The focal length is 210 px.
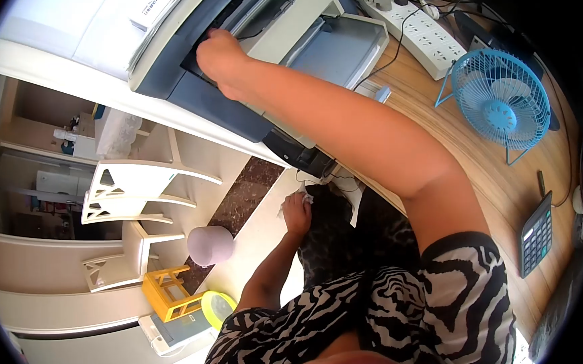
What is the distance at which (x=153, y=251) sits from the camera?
189.0 cm

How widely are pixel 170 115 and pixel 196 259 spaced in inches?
39.19

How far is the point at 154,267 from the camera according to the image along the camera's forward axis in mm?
1669

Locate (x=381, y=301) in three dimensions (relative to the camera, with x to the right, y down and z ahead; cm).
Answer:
(12.0, 15.8, 22.2)

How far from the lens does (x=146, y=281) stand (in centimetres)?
116.6

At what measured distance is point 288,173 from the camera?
1.25 meters

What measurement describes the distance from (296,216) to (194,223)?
50.75 inches

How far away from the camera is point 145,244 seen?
125.0 centimetres

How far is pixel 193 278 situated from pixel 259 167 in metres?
1.17

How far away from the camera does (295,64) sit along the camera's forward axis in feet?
1.23

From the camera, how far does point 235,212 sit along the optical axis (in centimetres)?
140.2

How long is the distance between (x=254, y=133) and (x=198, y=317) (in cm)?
173.5

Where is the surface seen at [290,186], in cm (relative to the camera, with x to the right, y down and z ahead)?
(-0.3, 2.9, 123.6)

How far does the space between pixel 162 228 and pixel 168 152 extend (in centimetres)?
111.7

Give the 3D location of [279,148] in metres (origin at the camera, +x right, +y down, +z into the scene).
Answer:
(-0.043, -0.122, 0.761)

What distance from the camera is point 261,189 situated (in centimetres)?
131.9

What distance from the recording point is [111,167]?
119.9 cm
